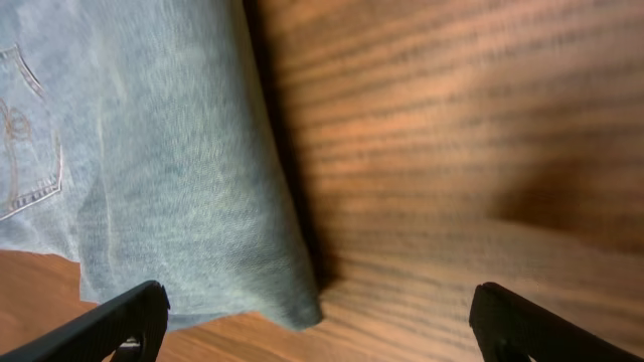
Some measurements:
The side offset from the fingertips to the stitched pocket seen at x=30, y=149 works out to 23.0 centimetres left.
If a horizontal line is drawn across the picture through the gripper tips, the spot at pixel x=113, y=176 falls above it.
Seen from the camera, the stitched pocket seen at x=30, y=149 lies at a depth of 25.6 centimetres.
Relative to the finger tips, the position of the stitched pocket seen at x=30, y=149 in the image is higher.
